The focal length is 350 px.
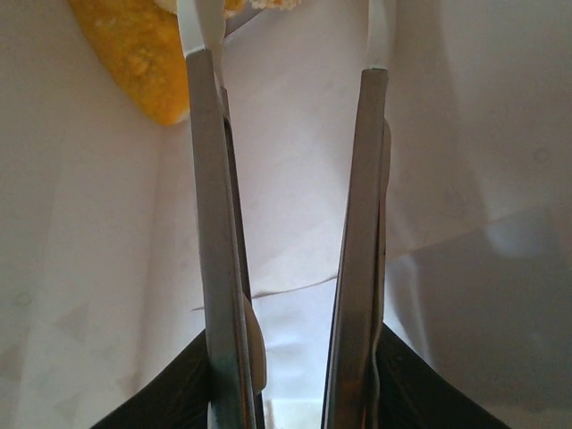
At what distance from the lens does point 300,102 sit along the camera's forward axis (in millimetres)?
216

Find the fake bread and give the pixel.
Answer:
(143,71)

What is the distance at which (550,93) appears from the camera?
0.502 ft

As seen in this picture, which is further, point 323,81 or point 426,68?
point 323,81

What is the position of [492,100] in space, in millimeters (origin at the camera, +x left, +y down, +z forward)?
(-98, -56, 165)

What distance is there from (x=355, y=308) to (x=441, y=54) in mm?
153

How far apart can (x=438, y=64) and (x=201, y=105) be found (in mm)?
136

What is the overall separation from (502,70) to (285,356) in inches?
8.37

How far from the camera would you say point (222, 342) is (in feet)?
0.235

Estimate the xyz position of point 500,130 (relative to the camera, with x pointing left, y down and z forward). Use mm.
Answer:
(-102, -42, 165)

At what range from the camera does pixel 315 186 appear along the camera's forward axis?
0.218 metres

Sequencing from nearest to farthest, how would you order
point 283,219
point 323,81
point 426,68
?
point 426,68
point 323,81
point 283,219

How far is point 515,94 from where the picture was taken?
0.160m

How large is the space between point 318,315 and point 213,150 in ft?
0.538

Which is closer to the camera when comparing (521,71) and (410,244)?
(521,71)

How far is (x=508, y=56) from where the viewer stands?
159 millimetres

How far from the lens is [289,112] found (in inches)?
8.71

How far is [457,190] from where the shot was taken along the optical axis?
0.178 m
